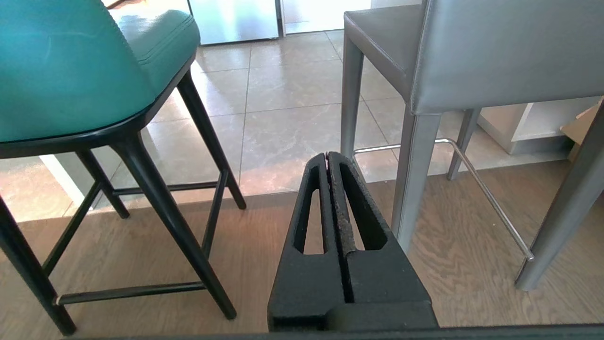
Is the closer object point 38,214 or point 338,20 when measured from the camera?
point 38,214

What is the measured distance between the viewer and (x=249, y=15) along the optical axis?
7.466 ft

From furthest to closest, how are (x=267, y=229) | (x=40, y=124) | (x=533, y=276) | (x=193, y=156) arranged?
(x=193, y=156) → (x=267, y=229) → (x=533, y=276) → (x=40, y=124)

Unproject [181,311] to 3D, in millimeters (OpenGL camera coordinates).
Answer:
(-321, -359, -788)

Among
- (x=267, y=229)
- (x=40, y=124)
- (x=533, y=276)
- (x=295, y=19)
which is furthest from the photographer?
(x=295, y=19)

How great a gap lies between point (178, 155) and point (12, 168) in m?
0.738

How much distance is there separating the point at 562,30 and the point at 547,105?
2.766ft

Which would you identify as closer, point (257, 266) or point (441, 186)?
point (257, 266)

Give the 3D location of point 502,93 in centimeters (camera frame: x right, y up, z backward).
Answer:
(27.0, 11.0, -41.1)

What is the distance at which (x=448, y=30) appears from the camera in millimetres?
348

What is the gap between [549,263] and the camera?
71.1 cm

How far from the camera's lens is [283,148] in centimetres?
131.0

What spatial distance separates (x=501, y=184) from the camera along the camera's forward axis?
3.460ft

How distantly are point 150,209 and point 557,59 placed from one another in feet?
3.750

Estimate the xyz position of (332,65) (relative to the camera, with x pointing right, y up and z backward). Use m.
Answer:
(0.181, 0.695, -1.954)

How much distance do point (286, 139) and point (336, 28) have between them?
5.155ft

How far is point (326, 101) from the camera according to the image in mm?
1599

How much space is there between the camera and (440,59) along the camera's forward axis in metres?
0.369

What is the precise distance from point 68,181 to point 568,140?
5.806ft

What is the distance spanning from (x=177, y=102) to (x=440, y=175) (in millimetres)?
1404

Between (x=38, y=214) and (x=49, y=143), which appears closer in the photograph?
(x=49, y=143)

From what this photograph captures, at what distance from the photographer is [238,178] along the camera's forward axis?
1.175 metres

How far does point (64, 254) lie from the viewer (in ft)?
3.090
